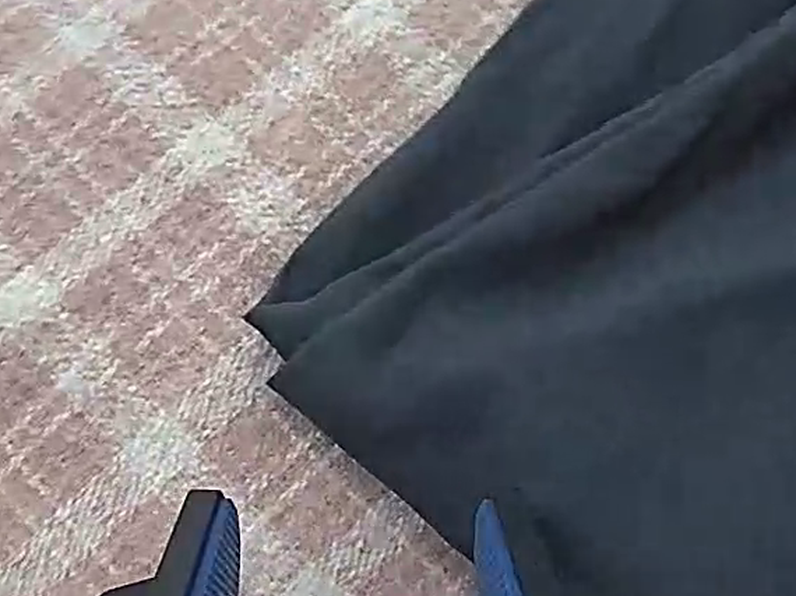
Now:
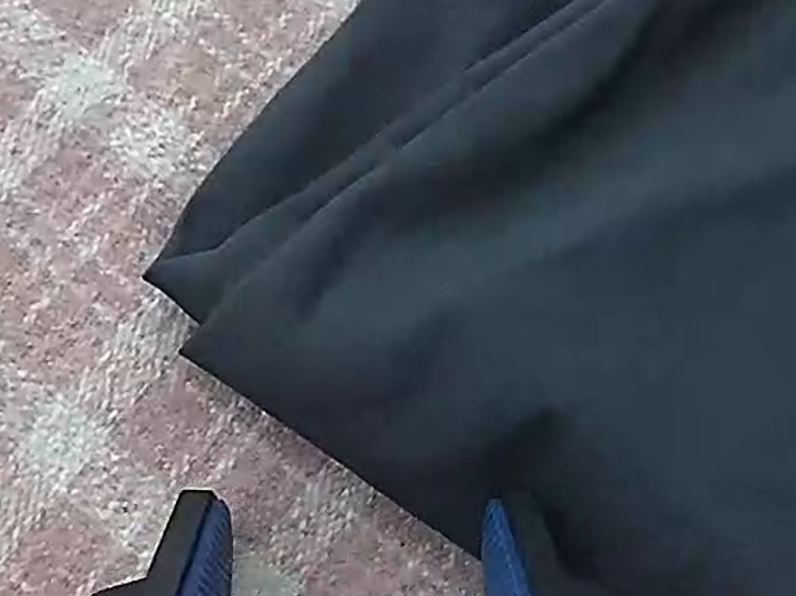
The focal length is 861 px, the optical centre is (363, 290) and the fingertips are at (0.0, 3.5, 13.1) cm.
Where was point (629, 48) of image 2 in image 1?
[686, 147]
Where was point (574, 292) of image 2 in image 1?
[625, 362]
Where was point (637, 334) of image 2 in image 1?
[682, 404]
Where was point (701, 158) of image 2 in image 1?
[748, 250]
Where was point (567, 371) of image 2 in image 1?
[614, 433]
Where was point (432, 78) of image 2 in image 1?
[512, 164]
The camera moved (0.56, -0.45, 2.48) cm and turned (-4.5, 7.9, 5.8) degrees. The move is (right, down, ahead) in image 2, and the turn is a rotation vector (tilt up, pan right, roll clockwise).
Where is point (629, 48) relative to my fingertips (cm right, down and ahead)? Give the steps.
In image 1: (686, 147)
Lens distortion: too large to triangulate
Depth by eye ≈ 14.9 cm
Right of the camera ≈ 4.9 cm
Down from the camera ≈ -4.5 cm
Offset = (right, down, depth) - fingertips = (4.9, -4.5, 14.9) - (0.0, 3.5, 13.1) = (4.9, -8.0, 1.8) cm
Would the fingertips close on that exact spot? no
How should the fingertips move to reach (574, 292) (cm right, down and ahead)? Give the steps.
In image 1: (625, 362)
Lens distortion: too large to triangulate
Depth by eye ≈ 13.9 cm
Right of the camera = (x - centre x) · depth / focal length = (574 - 363) · 13.9 / 861 = 3.4 cm
Down from the camera = (y - centre y) · depth / focal length = (292 - 290) · 13.9 / 861 = 0.0 cm
Offset = (right, down, depth) - fingertips = (3.4, 0.0, 13.9) - (0.0, 3.5, 13.1) = (3.4, -3.5, 0.8) cm
Would the fingertips close on that exact spot? no
